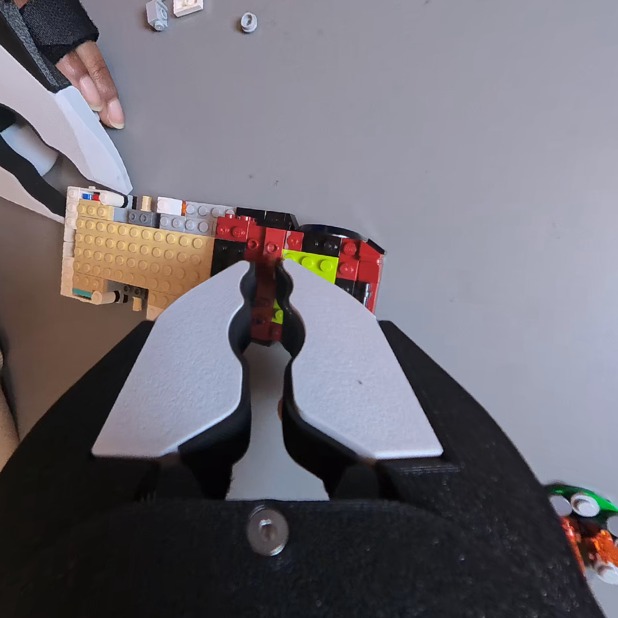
Is the brick model located at x=140, y=253 in excess of 10 centimeters from the lens? Write 1 for yes and 0 for no. Answer: 1
Is the grey table located at x=481, y=141 set back farther from the camera than the point at x=62, y=318? Write 1 for yes and 0 for no. Answer: 0
More than 30 centimeters between the camera and the point at x=572, y=87? Write 1 for yes and 0 for no. Answer: 0
Of the point at x=164, y=92 and the point at x=232, y=365, which is a longer way from the camera? Answer: point at x=164, y=92
Quick check: how far is the grey table located at x=481, y=141 from the brick model located at x=140, y=253? (Unit: centimetres) Answer: 16.2
Say whether the point at x=128, y=395 sits closer to the lens than the point at x=613, y=73 does. Write 1 for yes and 0 for no. Answer: 1
Has the point at x=369, y=428 got more than 20 centimeters of space between it and the camera? Write 1 for yes and 0 for no. Answer: 0
